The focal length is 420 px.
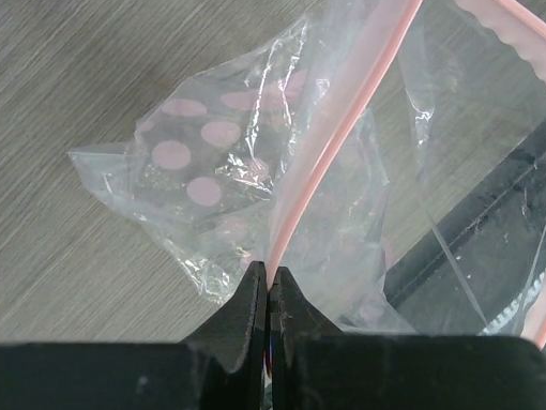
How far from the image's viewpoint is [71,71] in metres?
0.290

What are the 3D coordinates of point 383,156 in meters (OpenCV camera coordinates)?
(0.097, -0.042, 0.369)

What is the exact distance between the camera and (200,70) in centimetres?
31.1

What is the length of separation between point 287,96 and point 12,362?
309mm

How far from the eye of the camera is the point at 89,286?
1.092 feet

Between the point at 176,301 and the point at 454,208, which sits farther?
the point at 454,208

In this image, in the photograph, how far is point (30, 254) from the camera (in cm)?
31.5

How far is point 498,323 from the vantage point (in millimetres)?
462

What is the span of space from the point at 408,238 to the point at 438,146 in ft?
0.295

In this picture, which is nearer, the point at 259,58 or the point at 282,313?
the point at 282,313

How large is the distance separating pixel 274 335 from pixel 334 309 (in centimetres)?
33.0

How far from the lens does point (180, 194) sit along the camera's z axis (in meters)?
0.320

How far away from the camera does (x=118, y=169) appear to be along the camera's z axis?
31.2 cm

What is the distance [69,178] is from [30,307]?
10.9 cm

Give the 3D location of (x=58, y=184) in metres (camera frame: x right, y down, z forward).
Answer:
(-0.156, -0.015, 0.307)

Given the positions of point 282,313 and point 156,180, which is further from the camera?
point 156,180

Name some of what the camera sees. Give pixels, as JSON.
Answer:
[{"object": "zipper", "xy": [315, 173]}]

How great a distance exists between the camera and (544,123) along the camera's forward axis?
40.7cm
